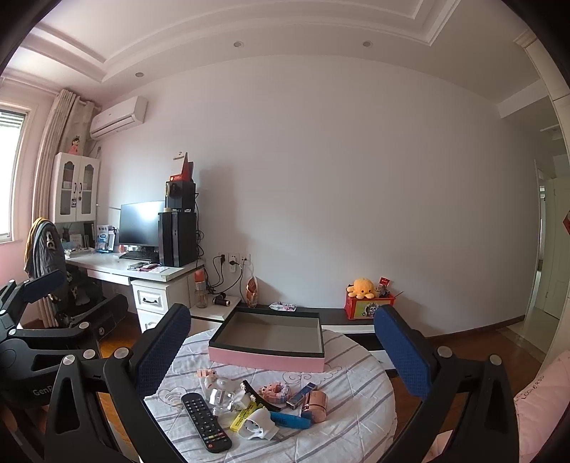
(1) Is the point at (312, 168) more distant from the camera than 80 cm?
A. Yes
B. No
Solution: A
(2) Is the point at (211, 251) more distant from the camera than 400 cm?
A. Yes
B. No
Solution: B
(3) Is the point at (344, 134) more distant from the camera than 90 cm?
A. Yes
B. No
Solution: A
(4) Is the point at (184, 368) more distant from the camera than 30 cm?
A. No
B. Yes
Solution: B
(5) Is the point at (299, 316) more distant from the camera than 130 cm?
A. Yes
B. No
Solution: B
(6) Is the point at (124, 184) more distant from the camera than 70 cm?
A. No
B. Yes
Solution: B
